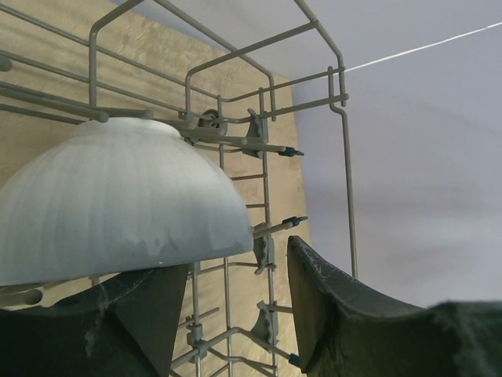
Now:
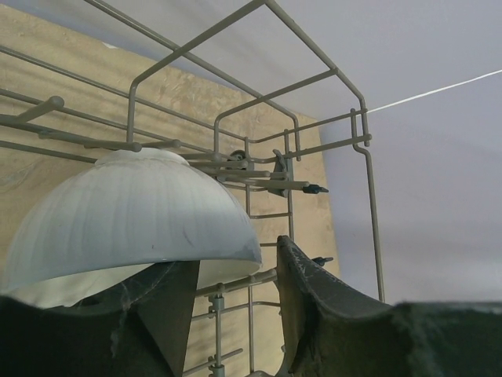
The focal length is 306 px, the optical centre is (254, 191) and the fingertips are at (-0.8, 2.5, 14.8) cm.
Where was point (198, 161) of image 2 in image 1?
[169, 119]
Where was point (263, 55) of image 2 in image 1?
[236, 2]
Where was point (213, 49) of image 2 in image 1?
out of view
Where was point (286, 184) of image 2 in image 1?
[262, 147]
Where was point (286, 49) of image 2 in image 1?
out of view
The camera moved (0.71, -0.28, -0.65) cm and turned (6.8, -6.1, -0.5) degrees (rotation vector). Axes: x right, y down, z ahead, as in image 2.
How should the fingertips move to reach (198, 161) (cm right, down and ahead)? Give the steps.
Same point in image 1: (169, 119)
Lens distortion: small
Corrected for the turn = (169, 119) rotated by (-6.8, 6.1, 0.5) degrees = (205, 157)
Disparity in x = 205 − 198 = 7 px, too small to triangulate
Estimated depth ≈ 31.2 cm
Right of the camera = (x − centre x) × depth ÷ focal length = (198 − 254) × 31.2 ÷ 306 = -5.7 cm
Down from the camera = (y − centre y) × depth ÷ focal length = (161 − 191) × 31.2 ÷ 306 = -3.1 cm
Offset = (right, down, depth) − fingertips = (-5.7, -3.1, 31.2) − (-0.8, 2.5, 14.8) = (-4.9, -5.6, 16.4) cm
Would the fingertips close on that exact spot? no
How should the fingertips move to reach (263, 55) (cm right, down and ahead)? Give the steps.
Same point in image 1: (236, 2)
Lens distortion: small
Corrected for the turn = (236, 2) rotated by (-6.8, 6.1, 0.5) degrees = (270, 49)
Disparity in x = 270 − 263 = 7 px, too small to triangulate
Estimated depth ≈ 33.2 cm
Right of the camera = (x − centre x) × depth ÷ focal length = (263 − 254) × 33.2 ÷ 306 = 1.0 cm
Down from the camera = (y − centre y) × depth ÷ focal length = (55 − 191) × 33.2 ÷ 306 = -14.8 cm
Offset = (right, down, depth) − fingertips = (1.0, -14.8, 33.2) − (-0.8, 2.5, 14.8) = (1.8, -17.3, 18.4) cm
Would the fingertips close on that exact spot? no
